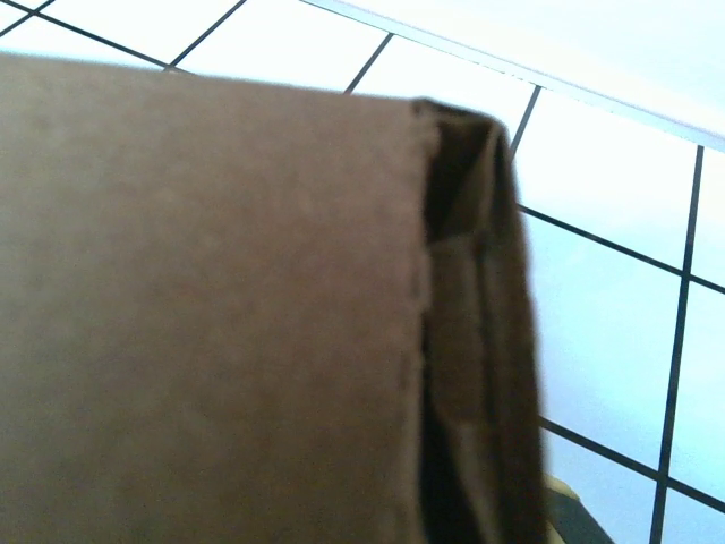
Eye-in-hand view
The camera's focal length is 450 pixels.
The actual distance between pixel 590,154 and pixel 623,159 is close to 0.8 inches.
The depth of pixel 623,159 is 9.8 inches.
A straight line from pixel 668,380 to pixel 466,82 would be 7.7 inches long.
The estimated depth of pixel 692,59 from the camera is 10.3 inches.
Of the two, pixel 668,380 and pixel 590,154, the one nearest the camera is pixel 668,380.
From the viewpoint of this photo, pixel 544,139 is 10.0 inches away.
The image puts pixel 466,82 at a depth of 10.7 inches.
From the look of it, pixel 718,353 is 7.8 inches from the camera.
